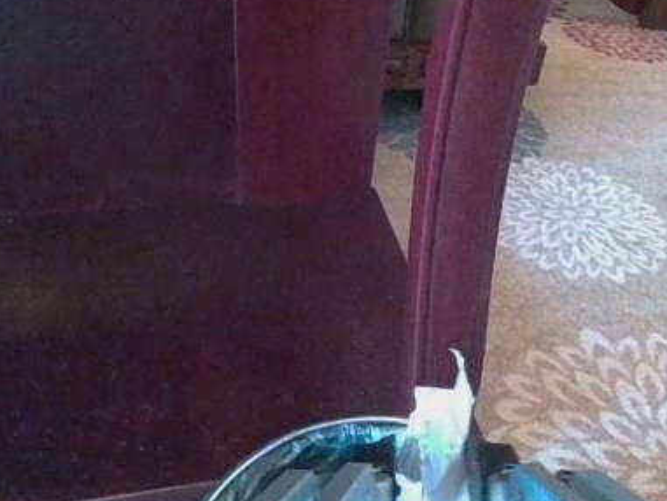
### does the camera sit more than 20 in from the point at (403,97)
Yes

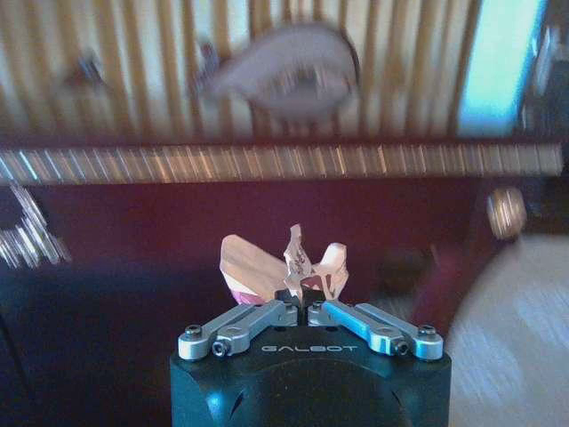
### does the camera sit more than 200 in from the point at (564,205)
No

